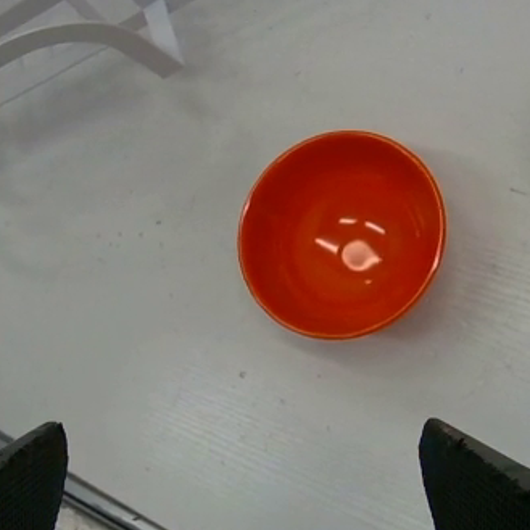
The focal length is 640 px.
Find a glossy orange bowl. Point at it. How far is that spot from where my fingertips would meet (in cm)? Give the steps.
Where the fingertips would meet: pixel (243, 418), depth ≈ 14.9 cm
Glossy orange bowl: pixel (342, 219), depth ≈ 35.2 cm
Forward = object depth − fingertip depth = 35.2 − 14.9 = 20.3 cm
Right of the fingertips ≈ 5.3 cm
Down from the fingertips ≈ -8.5 cm
Total distance = √(forward² + right² + down²) = √(20.3² + 5.3² + (-8.5)²) = 22.6 cm
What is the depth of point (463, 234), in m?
0.358
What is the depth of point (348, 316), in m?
0.336
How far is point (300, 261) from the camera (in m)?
0.353
